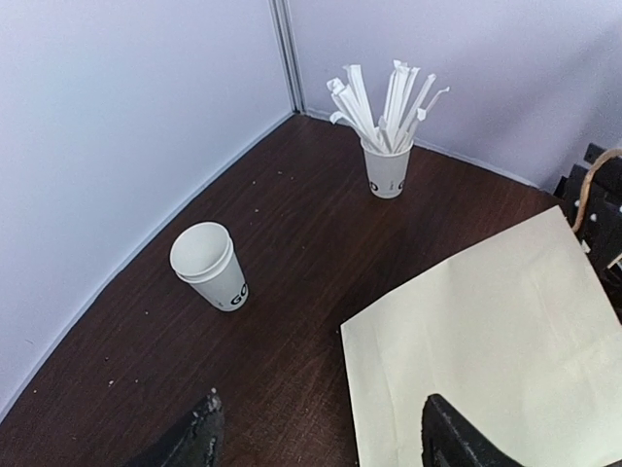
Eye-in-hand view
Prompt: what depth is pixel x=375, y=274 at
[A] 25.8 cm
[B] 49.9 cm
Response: [B]

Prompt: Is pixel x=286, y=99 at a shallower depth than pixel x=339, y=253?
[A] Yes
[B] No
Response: [B]

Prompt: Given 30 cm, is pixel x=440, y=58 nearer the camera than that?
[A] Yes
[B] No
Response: [B]

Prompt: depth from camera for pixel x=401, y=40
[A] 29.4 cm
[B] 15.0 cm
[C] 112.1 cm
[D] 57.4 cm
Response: [D]

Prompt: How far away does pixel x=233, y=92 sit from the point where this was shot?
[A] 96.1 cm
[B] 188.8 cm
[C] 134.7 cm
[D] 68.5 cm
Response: [D]

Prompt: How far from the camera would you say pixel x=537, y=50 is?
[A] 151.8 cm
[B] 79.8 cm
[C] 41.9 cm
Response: [C]

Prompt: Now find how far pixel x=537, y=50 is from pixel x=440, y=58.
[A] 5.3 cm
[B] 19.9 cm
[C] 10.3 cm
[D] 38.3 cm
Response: [B]

